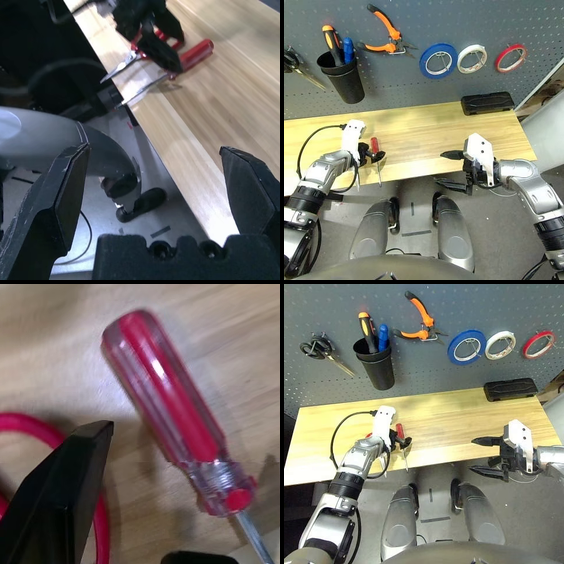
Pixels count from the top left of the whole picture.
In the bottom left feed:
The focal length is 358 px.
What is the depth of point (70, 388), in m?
0.141
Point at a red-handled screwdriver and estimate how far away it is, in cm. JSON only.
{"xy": [175, 416], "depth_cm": 12.6}
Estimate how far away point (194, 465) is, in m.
0.131
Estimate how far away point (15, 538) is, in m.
0.070
